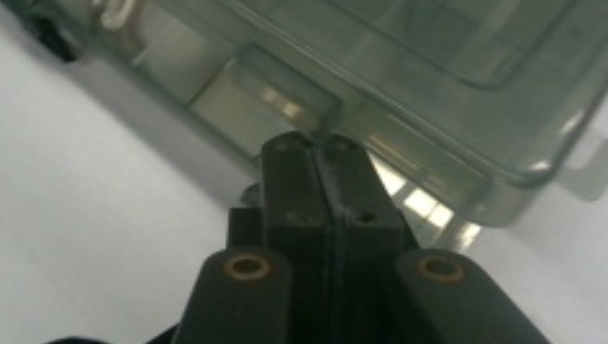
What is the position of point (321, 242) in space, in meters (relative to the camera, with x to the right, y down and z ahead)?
(0.002, 0.010, 0.078)

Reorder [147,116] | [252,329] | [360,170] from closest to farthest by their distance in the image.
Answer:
[252,329] → [360,170] → [147,116]

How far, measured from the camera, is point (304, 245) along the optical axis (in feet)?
0.256

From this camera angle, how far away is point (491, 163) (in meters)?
0.137

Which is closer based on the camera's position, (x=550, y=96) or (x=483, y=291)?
(x=483, y=291)

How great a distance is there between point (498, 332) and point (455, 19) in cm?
10.6

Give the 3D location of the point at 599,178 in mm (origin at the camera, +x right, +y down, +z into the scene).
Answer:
(70, 1, 139)

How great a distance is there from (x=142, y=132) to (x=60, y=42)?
0.044 meters

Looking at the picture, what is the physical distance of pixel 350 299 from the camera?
0.079m

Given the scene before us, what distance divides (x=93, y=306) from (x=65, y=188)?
0.043m

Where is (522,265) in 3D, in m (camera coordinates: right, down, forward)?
(0.063, 0.027, 0.170)

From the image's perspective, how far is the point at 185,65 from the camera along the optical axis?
0.189 m

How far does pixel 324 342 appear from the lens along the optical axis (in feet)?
0.267

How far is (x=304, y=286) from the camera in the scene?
0.258 feet

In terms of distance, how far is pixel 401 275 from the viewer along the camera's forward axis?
73mm

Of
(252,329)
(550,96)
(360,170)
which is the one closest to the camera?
(252,329)

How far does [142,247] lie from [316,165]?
0.346 ft

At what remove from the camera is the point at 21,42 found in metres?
0.208

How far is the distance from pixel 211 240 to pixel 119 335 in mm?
42

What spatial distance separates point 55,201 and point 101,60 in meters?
0.055

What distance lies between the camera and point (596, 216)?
0.172m

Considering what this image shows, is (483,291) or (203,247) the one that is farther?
(203,247)

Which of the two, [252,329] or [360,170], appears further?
[360,170]
